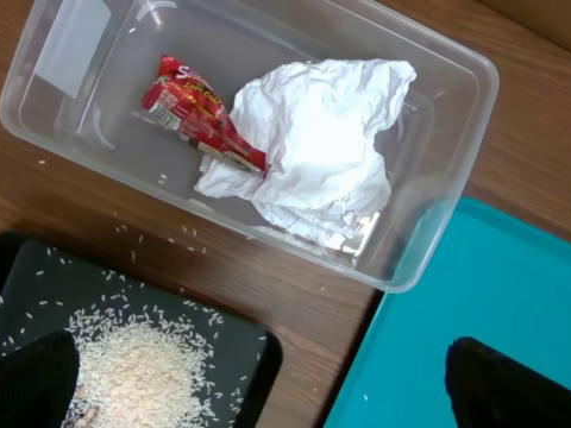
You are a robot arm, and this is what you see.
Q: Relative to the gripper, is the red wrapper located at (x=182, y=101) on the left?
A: yep
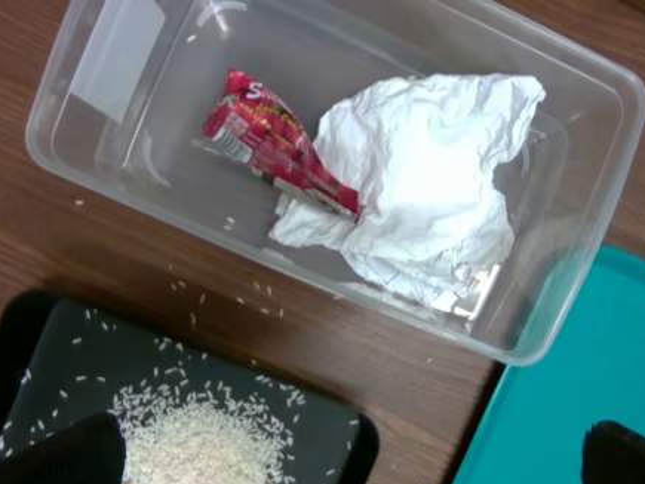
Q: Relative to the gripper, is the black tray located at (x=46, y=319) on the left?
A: yep
